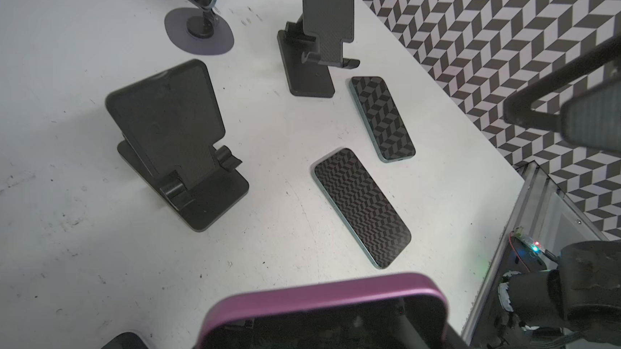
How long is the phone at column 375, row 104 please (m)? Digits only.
0.146
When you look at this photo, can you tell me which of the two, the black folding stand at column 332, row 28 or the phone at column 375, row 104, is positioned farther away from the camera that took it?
phone
